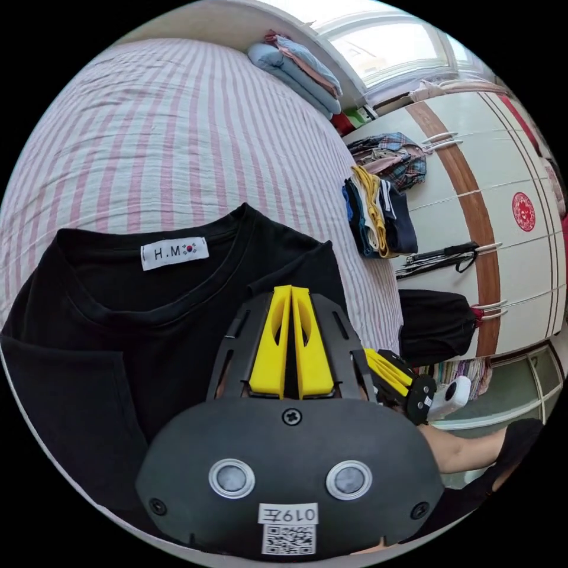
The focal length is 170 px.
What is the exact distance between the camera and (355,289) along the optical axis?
364mm

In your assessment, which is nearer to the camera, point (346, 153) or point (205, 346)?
point (205, 346)

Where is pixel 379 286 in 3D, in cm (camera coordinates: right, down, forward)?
(30.2, -0.1, 48.9)

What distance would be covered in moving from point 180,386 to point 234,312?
88mm

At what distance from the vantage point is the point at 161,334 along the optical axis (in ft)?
0.354

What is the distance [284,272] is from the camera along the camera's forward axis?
21.4cm

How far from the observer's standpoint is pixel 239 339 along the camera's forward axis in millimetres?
79

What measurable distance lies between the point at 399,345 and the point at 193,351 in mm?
749

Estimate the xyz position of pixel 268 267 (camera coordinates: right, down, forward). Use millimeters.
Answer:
(-21, -24, 201)

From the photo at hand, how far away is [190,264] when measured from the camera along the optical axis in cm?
13.6

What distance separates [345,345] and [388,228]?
0.419 m

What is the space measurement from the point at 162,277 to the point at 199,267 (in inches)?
1.41

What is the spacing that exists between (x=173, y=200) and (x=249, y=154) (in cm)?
15.1

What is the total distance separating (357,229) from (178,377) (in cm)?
47.9

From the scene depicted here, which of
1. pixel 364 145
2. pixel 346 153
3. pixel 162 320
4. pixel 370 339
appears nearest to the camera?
pixel 162 320

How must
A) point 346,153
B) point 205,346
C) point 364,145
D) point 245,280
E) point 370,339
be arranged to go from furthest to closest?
point 364,145
point 346,153
point 370,339
point 245,280
point 205,346

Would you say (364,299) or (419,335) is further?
(419,335)

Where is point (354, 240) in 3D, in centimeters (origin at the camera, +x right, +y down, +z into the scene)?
(18.8, -12.8, 42.8)

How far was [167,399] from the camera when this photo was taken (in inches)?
3.90

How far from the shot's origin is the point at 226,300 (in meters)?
0.157

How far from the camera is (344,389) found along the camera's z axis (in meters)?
0.058

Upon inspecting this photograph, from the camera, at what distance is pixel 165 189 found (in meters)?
0.122

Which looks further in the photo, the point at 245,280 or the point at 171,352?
the point at 245,280
